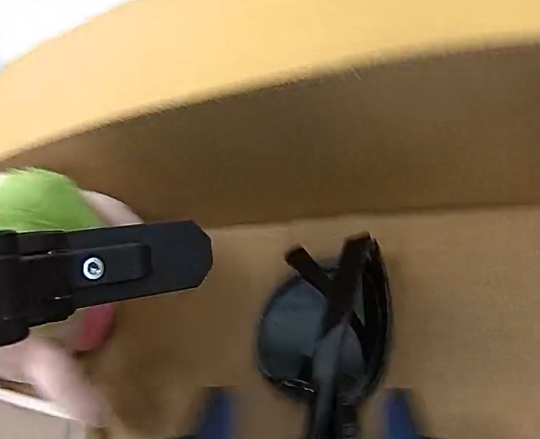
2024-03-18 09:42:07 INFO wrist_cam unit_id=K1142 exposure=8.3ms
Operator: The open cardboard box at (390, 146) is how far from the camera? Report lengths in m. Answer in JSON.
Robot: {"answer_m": 0.170}
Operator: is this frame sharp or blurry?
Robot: Blurry, looks like motion blur
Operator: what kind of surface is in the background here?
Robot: It's a plain brown, cardboard-like surface.
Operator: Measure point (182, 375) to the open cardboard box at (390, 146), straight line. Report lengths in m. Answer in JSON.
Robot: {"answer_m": 0.126}
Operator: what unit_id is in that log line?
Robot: The unit_id is K1142.
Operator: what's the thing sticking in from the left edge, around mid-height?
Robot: It's a black bar-shaped mechanical part with a silver screw in it.
